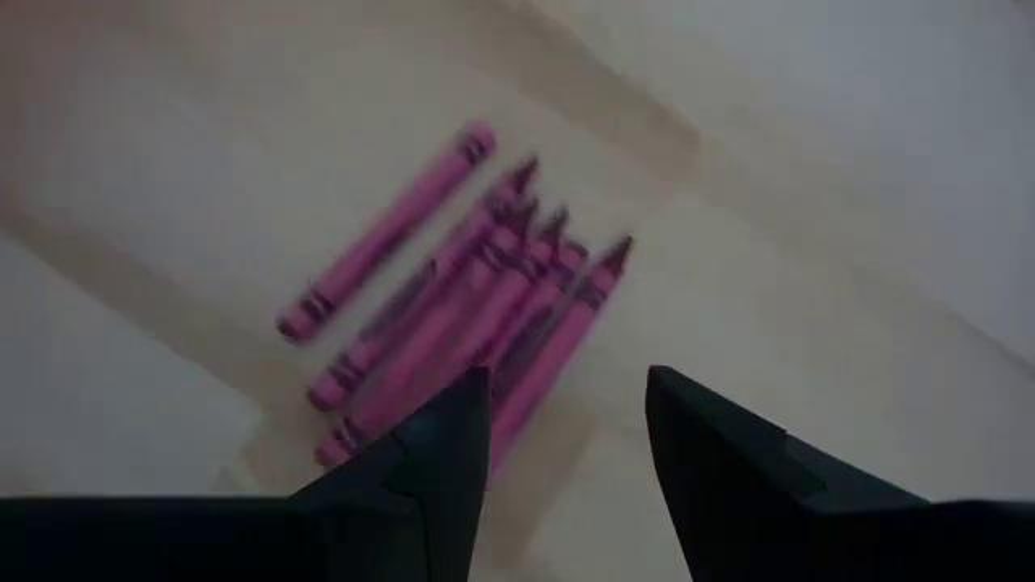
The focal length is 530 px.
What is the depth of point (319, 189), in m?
0.150
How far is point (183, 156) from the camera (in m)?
0.148
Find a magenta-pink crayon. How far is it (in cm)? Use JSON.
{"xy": [397, 396], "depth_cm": 14.0}
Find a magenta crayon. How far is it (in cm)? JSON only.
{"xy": [299, 322], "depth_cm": 14.3}
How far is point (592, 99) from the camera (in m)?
0.162
